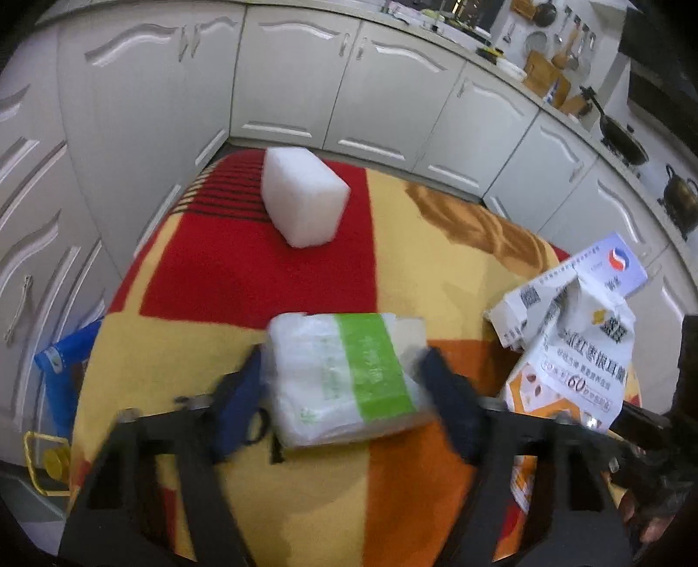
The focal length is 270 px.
[INFO] pixel of the colourful tablecloth: 262,271
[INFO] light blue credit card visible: No.
[INFO] camera-to-white foam block near 303,201 distance: 13.2 cm.
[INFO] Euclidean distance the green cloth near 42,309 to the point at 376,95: No green cloth visible.
[INFO] the point at 187,426 depth estimate: 6.0 cm.
